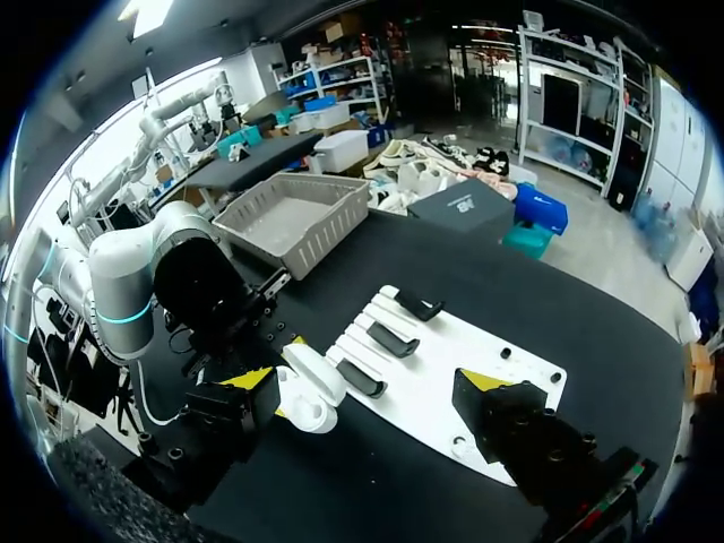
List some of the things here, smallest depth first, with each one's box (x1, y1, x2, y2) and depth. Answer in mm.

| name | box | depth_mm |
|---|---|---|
| white plastic board | [326, 285, 567, 486] | 247 |
| gray plastic crate | [214, 173, 368, 279] | 560 |
| dark gray box | [407, 179, 515, 242] | 672 |
| blue box | [515, 183, 568, 235] | 951 |
| teal bin | [502, 223, 554, 259] | 971 |
| white storage box | [312, 130, 369, 173] | 1476 |
| white storage box | [307, 104, 350, 129] | 2083 |
| blue box | [304, 95, 336, 112] | 2109 |

